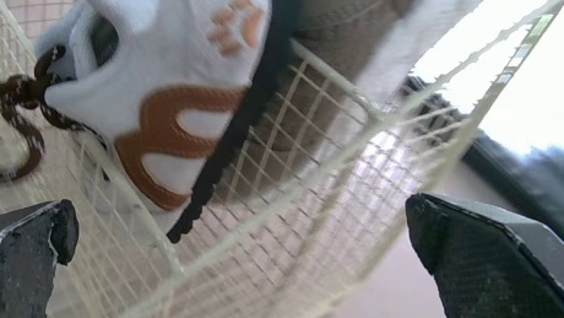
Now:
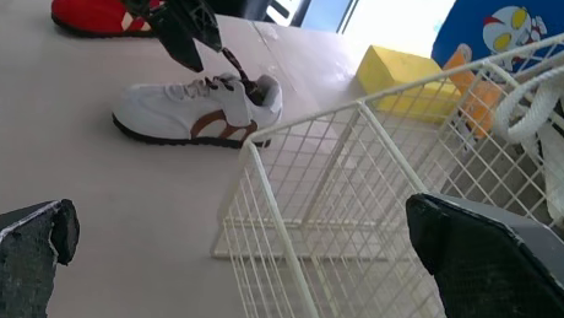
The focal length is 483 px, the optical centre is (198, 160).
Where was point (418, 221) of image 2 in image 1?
on the gripper
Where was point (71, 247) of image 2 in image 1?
on the gripper
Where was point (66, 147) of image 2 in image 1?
out of view
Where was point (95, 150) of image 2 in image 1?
out of view
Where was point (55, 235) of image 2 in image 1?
on the gripper
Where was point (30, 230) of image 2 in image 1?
on the gripper
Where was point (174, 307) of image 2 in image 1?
out of view
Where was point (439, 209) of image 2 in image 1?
on the gripper
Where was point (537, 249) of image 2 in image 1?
on the gripper
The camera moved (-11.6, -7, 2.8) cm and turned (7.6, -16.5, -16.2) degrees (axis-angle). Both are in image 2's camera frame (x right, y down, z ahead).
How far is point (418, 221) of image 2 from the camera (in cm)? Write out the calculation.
In image 1: it moves with the camera, so can't triangulate
Depth by eye ≈ 9.8 cm
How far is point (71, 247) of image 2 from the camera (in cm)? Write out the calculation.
In image 1: it moves with the camera, so can't triangulate
Depth by eye ≈ 10.4 cm
